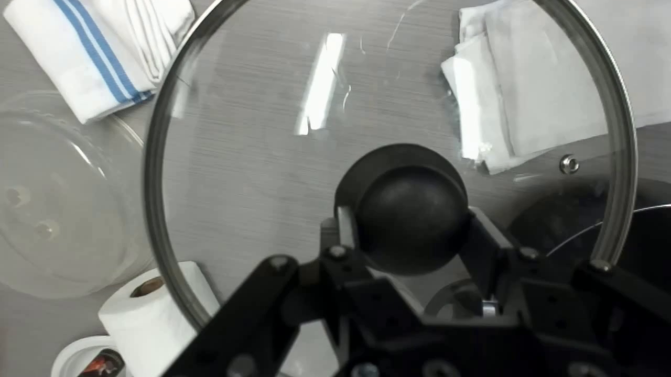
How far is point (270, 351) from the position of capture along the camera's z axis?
3.98 inches

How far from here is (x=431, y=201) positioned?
0.486 feet

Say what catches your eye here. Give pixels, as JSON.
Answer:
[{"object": "metal-rimmed glass lid", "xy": [388, 120]}]

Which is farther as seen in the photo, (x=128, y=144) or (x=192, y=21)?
(x=128, y=144)

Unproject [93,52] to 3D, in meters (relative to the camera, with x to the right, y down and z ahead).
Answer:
(-0.255, -0.145, 0.404)

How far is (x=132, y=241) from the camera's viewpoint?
477mm

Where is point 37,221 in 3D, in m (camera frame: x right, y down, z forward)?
(-0.367, 0.039, 0.474)

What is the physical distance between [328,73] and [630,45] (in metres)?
0.27

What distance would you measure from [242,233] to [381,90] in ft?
0.77

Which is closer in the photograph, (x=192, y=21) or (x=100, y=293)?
(x=192, y=21)

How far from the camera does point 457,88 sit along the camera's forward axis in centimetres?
36.2

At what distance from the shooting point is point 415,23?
370mm

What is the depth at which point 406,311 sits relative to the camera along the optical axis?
3.59 inches

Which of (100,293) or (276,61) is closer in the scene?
(276,61)

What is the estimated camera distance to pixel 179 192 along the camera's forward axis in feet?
1.51

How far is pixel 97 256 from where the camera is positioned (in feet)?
1.58

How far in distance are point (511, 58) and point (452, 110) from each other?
7.0 cm

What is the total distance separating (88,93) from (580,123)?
49.9 centimetres
